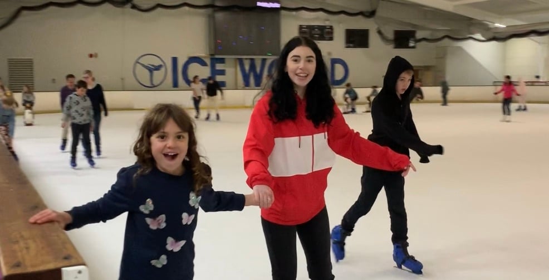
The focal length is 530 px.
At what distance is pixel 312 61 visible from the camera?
2002 millimetres

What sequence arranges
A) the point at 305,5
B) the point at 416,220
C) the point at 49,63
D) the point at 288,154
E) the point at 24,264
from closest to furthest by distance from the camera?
the point at 24,264, the point at 288,154, the point at 416,220, the point at 49,63, the point at 305,5

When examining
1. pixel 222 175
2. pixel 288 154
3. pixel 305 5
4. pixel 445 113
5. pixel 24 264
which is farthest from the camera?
pixel 305 5

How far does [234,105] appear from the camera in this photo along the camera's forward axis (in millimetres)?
17641

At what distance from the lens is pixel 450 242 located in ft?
11.3

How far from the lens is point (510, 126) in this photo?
35.4 ft

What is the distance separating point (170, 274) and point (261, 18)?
61.8ft

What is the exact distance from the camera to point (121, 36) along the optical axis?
1841cm

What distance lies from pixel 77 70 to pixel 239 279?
16.5 m

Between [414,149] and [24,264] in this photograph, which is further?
[414,149]

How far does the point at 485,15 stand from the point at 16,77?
58.1 feet

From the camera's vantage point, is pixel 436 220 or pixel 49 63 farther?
pixel 49 63

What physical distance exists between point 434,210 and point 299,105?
8.64 feet

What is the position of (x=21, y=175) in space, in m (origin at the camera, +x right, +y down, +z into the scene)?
(-1.04, 0.15, 2.17)

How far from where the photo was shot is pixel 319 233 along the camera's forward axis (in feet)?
6.76

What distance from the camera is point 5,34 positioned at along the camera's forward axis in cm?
1673

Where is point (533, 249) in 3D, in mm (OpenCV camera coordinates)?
(1620, 685, 3309)

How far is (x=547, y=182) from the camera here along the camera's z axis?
541 cm

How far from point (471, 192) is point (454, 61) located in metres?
19.9

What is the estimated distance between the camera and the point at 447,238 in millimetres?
3549

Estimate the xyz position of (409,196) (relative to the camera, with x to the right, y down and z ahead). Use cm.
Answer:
(121, 51, 475)

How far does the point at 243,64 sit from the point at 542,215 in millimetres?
16742

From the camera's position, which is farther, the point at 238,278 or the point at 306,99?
the point at 238,278
